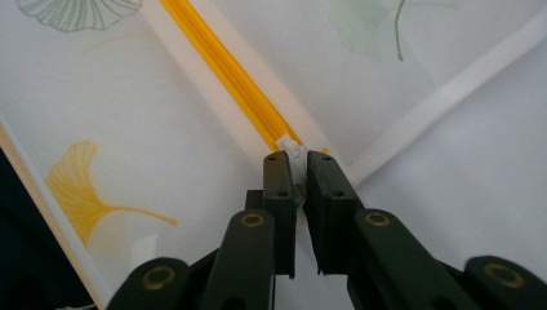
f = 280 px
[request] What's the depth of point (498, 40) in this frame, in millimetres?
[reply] 137 millimetres.
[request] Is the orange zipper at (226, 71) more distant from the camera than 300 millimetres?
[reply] No.
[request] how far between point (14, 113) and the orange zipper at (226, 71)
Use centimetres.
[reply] 9.7 centimetres.
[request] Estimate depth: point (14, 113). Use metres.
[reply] 0.123 metres.
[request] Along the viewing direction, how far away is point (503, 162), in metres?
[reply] 0.140 metres.
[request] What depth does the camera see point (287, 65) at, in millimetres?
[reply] 128 millimetres.
